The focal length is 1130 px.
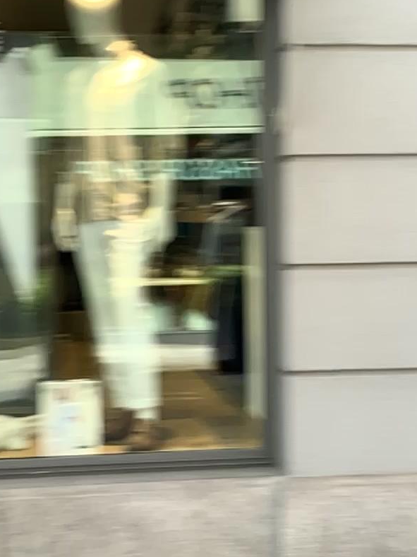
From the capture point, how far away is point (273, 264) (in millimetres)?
4220

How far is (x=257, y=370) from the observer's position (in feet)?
14.3

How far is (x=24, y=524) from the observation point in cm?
415

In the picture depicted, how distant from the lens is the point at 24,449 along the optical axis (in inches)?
173

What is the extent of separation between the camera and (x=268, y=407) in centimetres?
431

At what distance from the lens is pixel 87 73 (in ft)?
15.3

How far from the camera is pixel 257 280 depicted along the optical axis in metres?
4.31

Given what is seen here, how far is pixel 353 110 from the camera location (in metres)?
4.17

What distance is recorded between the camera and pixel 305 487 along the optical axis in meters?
4.24
